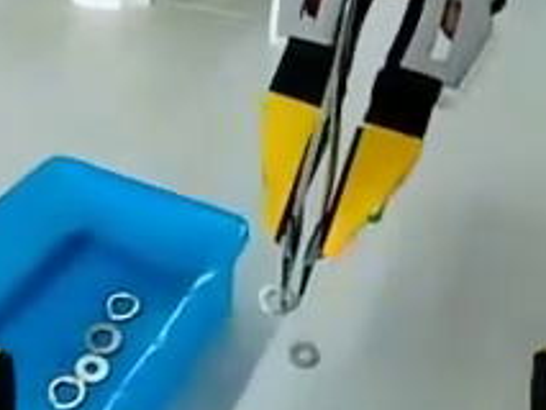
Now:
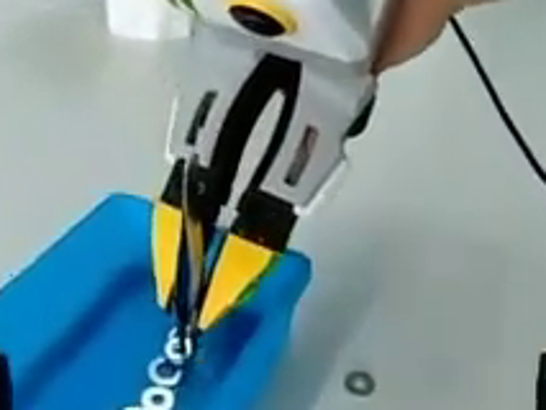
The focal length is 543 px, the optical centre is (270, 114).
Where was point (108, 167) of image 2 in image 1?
[56, 131]
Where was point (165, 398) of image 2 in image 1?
[99, 366]
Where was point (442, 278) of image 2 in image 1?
[396, 244]
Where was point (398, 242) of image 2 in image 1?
hidden
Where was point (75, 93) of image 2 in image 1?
[31, 63]
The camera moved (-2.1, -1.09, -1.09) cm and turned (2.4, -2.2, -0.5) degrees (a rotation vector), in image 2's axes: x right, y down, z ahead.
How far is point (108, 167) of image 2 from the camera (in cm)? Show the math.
Same point in image 1: (56, 131)
Lens distortion: too large to triangulate
Depth: about 41.5 cm
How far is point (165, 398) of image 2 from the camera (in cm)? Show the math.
Same point in image 1: (99, 366)
Lens distortion: too large to triangulate
Depth: about 23.1 cm
